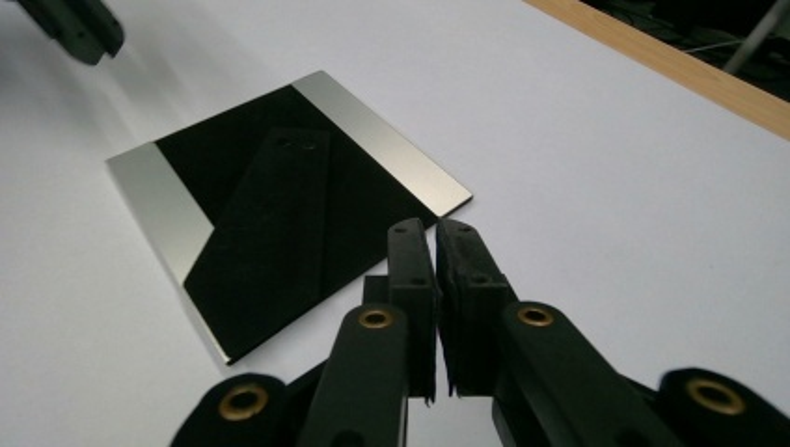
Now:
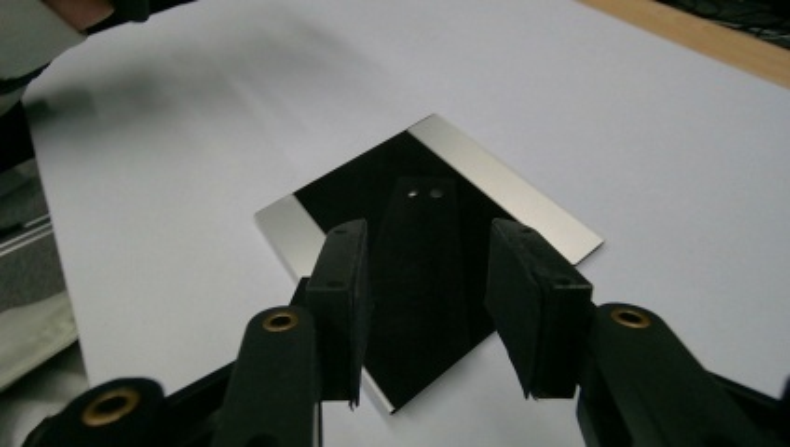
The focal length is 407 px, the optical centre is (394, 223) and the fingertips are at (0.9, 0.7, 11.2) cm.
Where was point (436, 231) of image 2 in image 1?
[303, 182]
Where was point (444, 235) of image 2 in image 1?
[310, 186]
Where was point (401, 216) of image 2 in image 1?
[267, 166]
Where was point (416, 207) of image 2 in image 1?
[285, 158]
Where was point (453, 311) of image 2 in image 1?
[308, 261]
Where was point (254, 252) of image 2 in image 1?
[100, 201]
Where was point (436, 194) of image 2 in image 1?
[309, 146]
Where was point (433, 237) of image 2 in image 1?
[298, 187]
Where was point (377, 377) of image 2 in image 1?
[212, 325]
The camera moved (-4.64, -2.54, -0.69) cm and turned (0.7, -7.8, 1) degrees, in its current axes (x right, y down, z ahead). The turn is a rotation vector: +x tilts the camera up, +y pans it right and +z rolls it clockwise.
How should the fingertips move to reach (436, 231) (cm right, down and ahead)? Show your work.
Same point in image 1: (303, 182)
Lens distortion: small
With the camera's turn undone = (303, 182) rotated by (-0.7, 7.8, -1) degrees = (359, 189)
Parallax in x = 359 - 436 = -77 px
Pixels from centre = 359 - 394 = -35 px
Depth = (focal length * move right - pixels from centre * move ahead) / parallax = (407 * (-4.64) - (-35) * (-0.69)) / (-77) = (-1888.48 - 24.15) / (-77) = -1912.63 / (-77) = 24.8 cm
Right of the camera = (x - centre x) * depth / focal length = (436 - 394) * 24.8 / 407 = 2.6 cm
Down from the camera = (y - centre y) * depth / focal length = (231 - 223) * 24.8 / 407 = 0.5 cm
Offset = (right, down, depth) - fingertips = (2.6, 0.5, 24.8) - (0.9, 0.7, 11.2) = (1.7, -0.2, 13.6) cm
Between the fingers? no
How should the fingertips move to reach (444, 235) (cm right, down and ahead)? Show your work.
Same point in image 1: (310, 186)
Lens distortion: small
With the camera's turn undone = (310, 186) rotated by (-0.7, 7.8, -1) degrees = (366, 193)
Parallax in x = 366 - 444 = -78 px
Pixels from centre = 366 - 394 = -28 px
Depth = (focal length * move right - pixels from centre * move ahead) / parallax = (407 * (-4.64) - (-28) * (-0.69)) / (-78) = (-1888.48 - 19.32) / (-78) = -1907.8 / (-78) = 24.5 cm
Right of the camera = (x - centre x) * depth / focal length = (444 - 394) * 24.5 / 407 = 3.0 cm
Down from the camera = (y - centre y) * depth / focal length = (235 - 223) * 24.5 / 407 = 0.7 cm
Offset = (right, down, depth) - fingertips = (3.0, 0.7, 24.5) - (0.9, 0.7, 11.2) = (2.1, 0.0, 13.3) cm
Between the fingers? no
